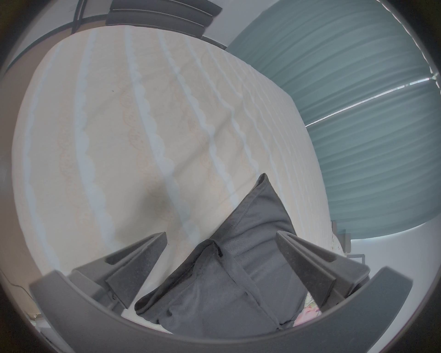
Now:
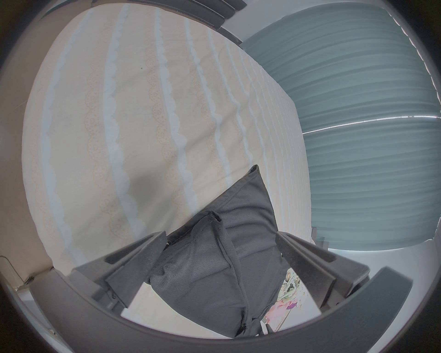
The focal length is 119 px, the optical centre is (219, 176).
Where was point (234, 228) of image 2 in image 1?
[247, 251]
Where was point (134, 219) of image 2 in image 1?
hidden
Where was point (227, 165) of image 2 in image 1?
[229, 182]
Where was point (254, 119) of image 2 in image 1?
[253, 121]
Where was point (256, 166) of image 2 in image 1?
[264, 175]
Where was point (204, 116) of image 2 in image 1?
[193, 130]
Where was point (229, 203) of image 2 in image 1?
[238, 226]
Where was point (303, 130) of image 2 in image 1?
[306, 123]
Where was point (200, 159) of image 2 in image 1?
[195, 182]
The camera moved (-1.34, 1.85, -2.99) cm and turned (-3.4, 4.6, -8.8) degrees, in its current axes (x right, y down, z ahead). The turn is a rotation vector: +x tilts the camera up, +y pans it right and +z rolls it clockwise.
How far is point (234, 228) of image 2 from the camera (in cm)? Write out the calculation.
Match in image 1: (247, 251)
Lens distortion: too large to triangulate
Depth ≈ 20.4 cm
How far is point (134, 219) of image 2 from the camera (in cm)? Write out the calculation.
Match in image 1: hidden, so can't triangulate
Depth ≈ 10.5 cm
